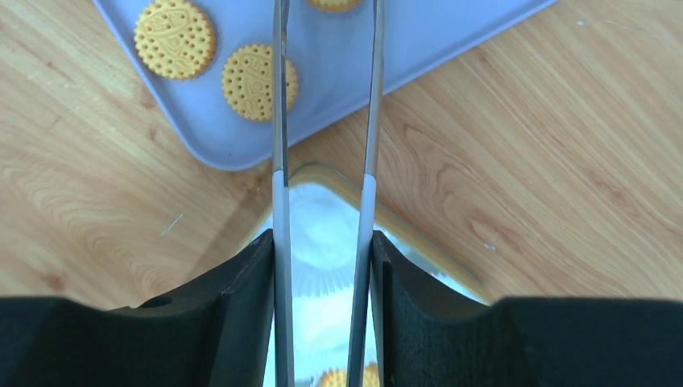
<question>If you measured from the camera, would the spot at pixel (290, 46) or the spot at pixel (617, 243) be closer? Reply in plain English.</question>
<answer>Comparing the spot at pixel (290, 46) with the spot at pixel (617, 243), the nearer to the camera is the spot at pixel (290, 46).</answer>
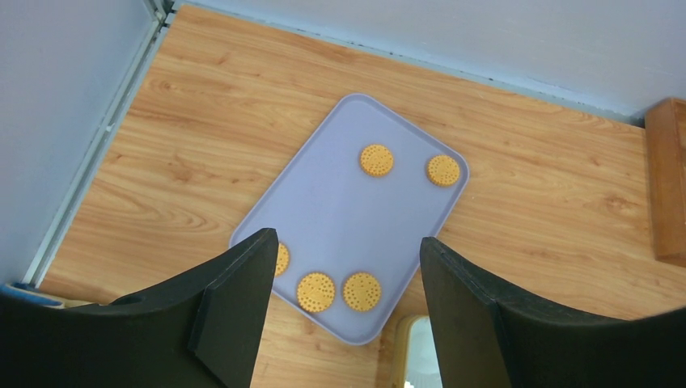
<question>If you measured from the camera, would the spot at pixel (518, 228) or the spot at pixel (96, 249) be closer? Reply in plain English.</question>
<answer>Comparing the spot at pixel (518, 228) with the spot at pixel (96, 249), the nearer to the camera is the spot at pixel (96, 249).</answer>
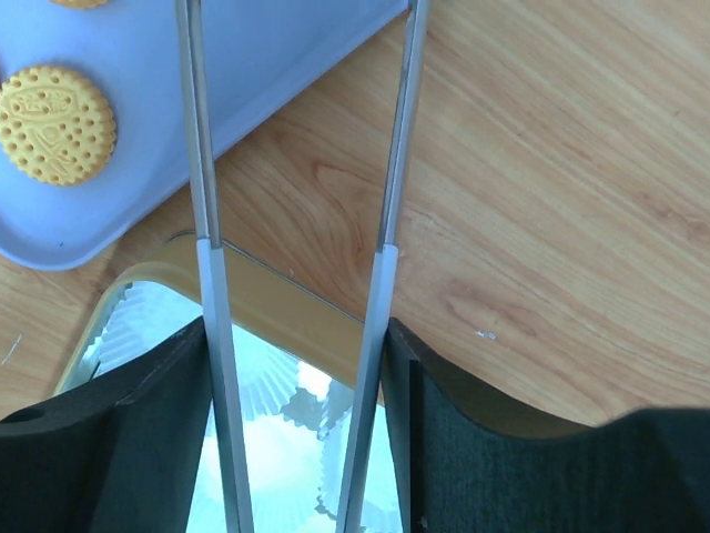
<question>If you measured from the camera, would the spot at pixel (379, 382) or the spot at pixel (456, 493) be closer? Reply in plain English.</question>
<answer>Comparing the spot at pixel (379, 382) with the spot at pixel (456, 493), the nearer to the camera is the spot at pixel (456, 493).</answer>
